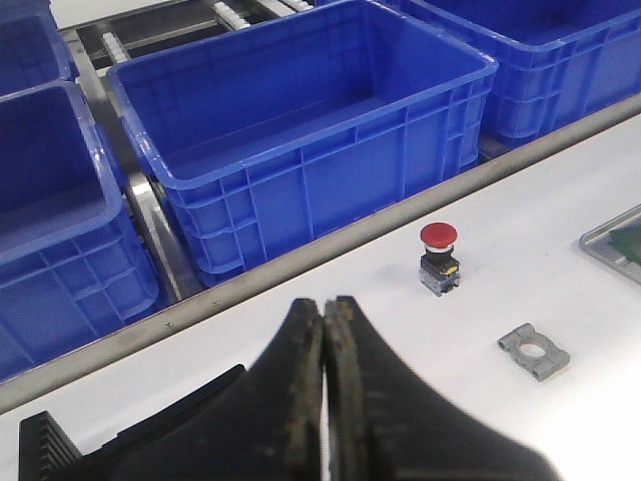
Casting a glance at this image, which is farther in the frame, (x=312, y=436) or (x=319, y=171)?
(x=319, y=171)

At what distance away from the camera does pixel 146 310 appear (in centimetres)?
55.7

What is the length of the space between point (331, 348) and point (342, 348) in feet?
0.034

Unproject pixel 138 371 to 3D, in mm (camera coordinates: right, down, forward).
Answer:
(-198, 165, 535)

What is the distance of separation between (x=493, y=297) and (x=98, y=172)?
1.437ft

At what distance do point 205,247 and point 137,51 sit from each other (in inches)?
34.88

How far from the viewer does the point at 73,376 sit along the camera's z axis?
539mm

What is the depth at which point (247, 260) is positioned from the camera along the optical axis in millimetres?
587

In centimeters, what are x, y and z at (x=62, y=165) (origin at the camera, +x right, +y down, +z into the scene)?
(-37.3, -7.6, 71.3)

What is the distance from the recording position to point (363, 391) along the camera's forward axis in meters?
0.077

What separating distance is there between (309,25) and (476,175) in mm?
353

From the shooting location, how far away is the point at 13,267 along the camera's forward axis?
17.23 inches

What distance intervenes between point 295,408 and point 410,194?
611mm

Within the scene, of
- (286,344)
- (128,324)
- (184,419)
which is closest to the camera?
(286,344)

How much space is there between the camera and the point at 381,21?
778mm

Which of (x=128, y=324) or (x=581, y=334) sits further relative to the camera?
(x=128, y=324)

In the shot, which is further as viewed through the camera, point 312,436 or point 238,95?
point 238,95

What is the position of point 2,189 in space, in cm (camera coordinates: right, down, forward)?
(-44.8, -4.0, 69.6)

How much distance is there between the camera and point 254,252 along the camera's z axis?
1.916 feet

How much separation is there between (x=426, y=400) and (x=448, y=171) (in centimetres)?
63.2

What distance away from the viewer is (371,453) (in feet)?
0.220

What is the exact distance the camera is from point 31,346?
0.505 m

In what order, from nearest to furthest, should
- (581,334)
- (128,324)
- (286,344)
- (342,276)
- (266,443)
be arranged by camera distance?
(266,443)
(286,344)
(581,334)
(128,324)
(342,276)
